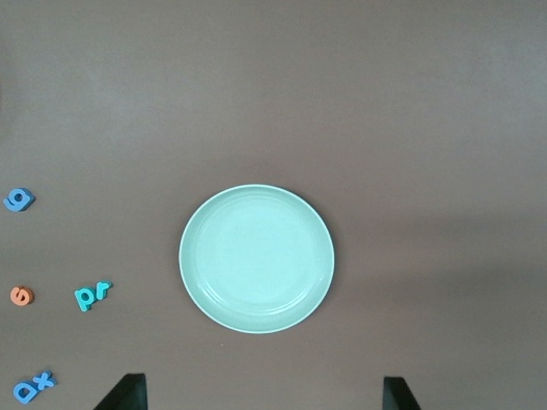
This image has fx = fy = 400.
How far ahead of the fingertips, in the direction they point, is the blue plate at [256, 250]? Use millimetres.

About 371 mm.

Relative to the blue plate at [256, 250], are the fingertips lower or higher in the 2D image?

Lower.

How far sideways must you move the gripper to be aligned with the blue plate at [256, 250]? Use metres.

0.036 m left.

